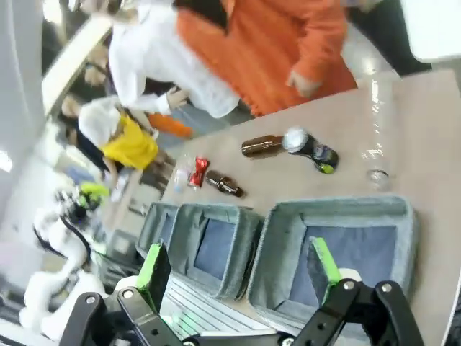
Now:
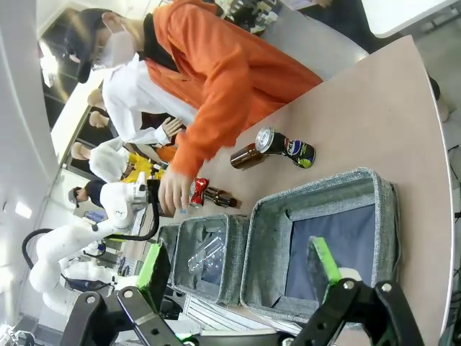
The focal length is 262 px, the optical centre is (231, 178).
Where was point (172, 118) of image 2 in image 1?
[178, 89]
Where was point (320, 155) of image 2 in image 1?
[345, 164]
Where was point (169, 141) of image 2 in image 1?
[171, 112]
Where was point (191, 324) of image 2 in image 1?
[172, 307]
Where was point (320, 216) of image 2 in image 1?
[338, 227]
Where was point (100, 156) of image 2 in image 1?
[91, 114]
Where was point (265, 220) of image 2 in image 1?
[279, 221]
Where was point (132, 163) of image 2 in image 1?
[121, 126]
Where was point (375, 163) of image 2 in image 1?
[401, 187]
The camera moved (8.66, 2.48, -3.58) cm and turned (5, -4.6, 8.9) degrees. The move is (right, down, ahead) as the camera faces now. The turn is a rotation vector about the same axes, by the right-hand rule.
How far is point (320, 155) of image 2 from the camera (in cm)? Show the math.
In image 1: (345, 164)
Lens distortion: too large to triangulate
Depth by eye: about 55.4 cm
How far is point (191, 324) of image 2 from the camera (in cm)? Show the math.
In image 1: (172, 307)
Lens distortion: too large to triangulate
Depth by eye: about 99.8 cm
